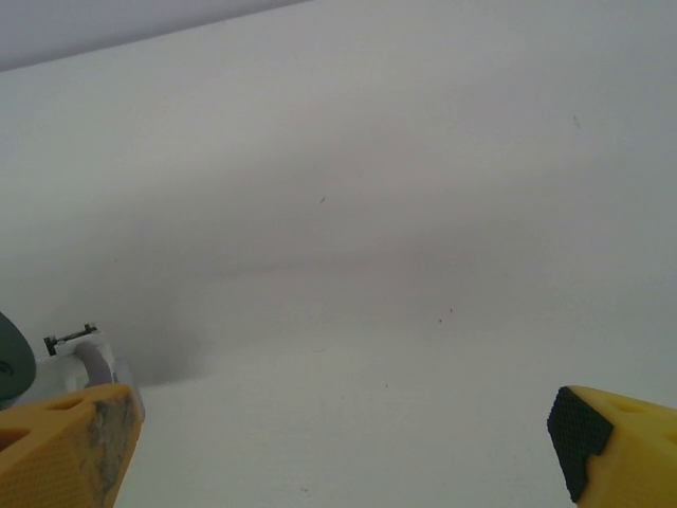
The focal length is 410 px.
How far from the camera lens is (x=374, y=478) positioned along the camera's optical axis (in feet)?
0.768

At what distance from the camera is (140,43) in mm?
474

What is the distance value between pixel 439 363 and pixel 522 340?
0.052 meters

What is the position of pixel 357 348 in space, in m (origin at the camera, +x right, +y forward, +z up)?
(0.011, 0.269, -0.062)

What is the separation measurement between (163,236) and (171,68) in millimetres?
213

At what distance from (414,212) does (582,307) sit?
12.6 cm

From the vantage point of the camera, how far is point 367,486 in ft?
0.765

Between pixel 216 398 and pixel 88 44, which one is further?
pixel 88 44

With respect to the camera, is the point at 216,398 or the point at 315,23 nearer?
the point at 216,398

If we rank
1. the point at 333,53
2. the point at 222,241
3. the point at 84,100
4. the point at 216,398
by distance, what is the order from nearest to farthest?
the point at 216,398
the point at 222,241
the point at 333,53
the point at 84,100

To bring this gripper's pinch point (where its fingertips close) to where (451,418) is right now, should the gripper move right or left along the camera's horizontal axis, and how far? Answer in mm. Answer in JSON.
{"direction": "right", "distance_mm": 64}

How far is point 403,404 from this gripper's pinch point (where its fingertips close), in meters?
0.169

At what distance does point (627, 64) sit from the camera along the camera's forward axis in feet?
1.084

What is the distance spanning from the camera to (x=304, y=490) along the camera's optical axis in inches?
9.38

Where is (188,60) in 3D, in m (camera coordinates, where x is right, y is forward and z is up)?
(-0.163, 0.441, 0.207)

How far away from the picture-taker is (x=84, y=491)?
3.06 inches

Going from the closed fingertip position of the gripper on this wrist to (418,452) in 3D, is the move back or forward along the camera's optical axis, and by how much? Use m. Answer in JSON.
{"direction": "forward", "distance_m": 0.142}

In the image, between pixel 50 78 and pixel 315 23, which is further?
pixel 50 78

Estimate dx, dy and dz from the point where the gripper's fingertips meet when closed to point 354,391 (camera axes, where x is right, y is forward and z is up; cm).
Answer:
(0.8, 16.4, -5.0)

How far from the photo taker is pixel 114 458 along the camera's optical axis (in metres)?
0.088

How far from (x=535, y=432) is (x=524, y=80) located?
273mm

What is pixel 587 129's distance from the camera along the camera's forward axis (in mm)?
310

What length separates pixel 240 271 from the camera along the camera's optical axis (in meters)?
0.312

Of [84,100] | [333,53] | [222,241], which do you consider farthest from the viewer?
[84,100]

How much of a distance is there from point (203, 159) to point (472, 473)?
31.9cm

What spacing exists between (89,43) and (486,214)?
51.1 cm

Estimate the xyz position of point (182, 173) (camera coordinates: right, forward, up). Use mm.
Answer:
(-142, 368, 72)
